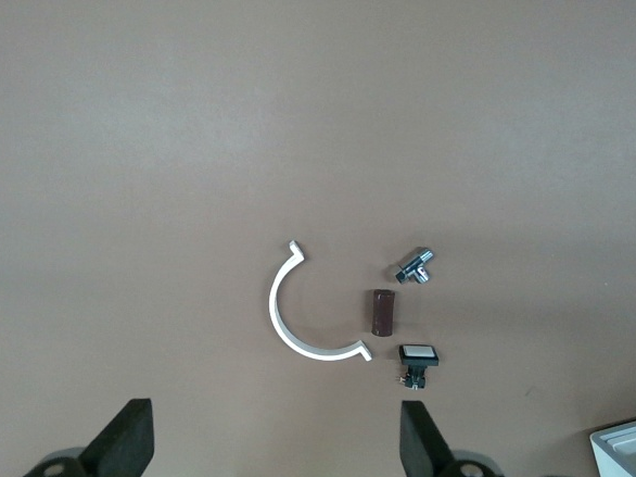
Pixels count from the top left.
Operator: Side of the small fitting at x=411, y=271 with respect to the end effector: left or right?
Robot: Right, no doubt.
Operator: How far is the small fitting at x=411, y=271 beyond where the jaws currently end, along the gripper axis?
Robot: That'd be 0.408 meters.
